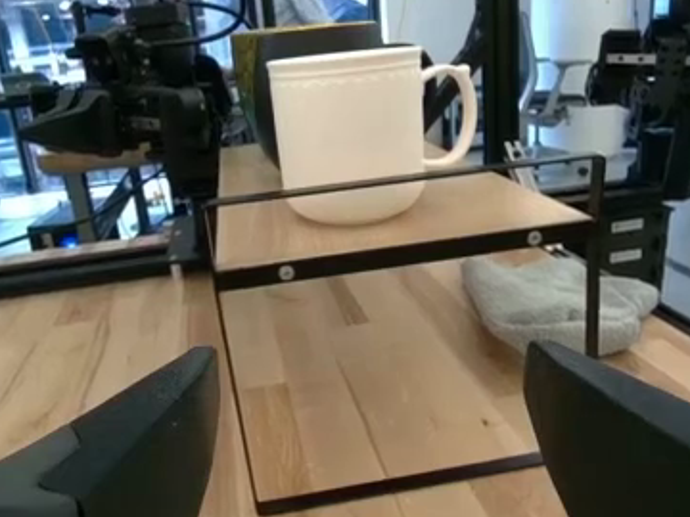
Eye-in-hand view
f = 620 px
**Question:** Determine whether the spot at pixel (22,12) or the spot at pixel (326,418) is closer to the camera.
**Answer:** Going with the spot at pixel (326,418).

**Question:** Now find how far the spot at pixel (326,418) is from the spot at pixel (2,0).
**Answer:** Looks like 386.8 centimeters.

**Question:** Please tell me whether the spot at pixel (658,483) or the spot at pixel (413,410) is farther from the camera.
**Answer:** My answer is the spot at pixel (413,410).

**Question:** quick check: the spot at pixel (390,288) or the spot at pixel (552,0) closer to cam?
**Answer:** That would be the spot at pixel (390,288).

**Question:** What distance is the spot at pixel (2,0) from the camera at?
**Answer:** Approximately 340.1 centimeters.

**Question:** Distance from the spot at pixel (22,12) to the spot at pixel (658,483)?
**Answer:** That's roughly 410.8 centimeters.

